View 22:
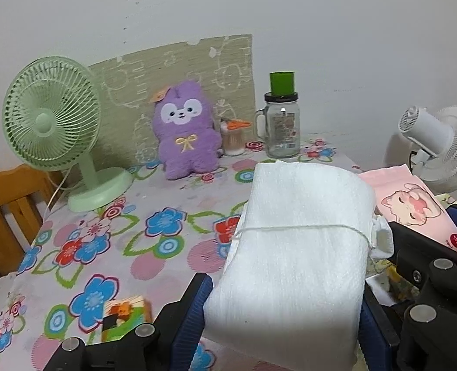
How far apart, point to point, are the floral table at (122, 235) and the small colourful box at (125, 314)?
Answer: 19.5 cm
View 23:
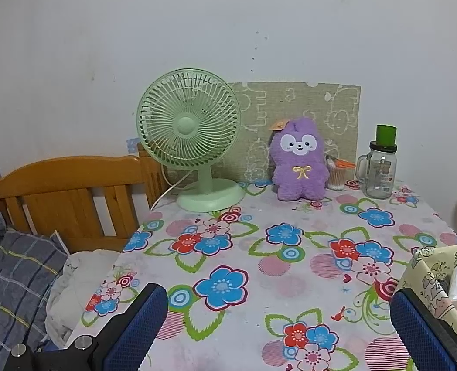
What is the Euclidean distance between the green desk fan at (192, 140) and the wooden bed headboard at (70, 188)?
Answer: 58.4 cm
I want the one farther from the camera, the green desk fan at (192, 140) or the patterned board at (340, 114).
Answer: the patterned board
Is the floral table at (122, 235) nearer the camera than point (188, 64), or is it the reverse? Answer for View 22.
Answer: the floral table at (122, 235)
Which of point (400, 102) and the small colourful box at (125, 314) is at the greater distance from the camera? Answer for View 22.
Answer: point (400, 102)
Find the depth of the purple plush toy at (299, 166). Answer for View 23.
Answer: 63.4 cm
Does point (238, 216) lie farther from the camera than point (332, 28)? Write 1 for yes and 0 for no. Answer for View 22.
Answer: 0
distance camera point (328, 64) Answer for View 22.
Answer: 64.3 cm
